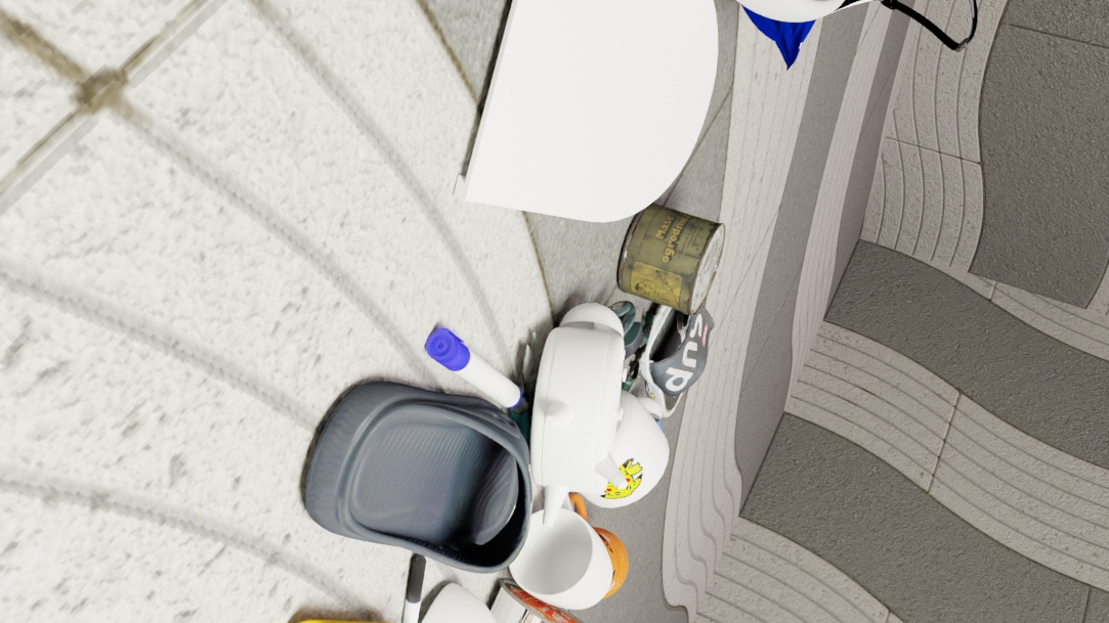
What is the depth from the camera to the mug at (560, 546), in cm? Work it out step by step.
Edges: (532, 514), (599, 601)
True size across the view: about 10.3 cm
Apparent size = sqrt((599 - 532)^2 + (601 - 514)^2) = 110 px
Focal length: about 940 px
Depth = focal length * true size / apparent size = 940 * 10.3 / 110 = 88.0 cm
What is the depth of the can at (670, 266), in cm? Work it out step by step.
Edges: (685, 212), (654, 303)
True size across the view: about 8.9 cm
Apparent size = sqrt((685 - 654)^2 + (303 - 212)^2) = 96 px
Depth = focal length * true size / apparent size = 940 * 8.9 / 96 = 87.1 cm
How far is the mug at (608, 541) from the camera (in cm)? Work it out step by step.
Edges: (575, 492), (610, 596)
True size across the view: about 11.3 cm
Apparent size = sqrt((610 - 575)^2 + (596 - 492)^2) = 110 px
Depth = focal length * true size / apparent size = 940 * 11.3 / 110 = 96.6 cm
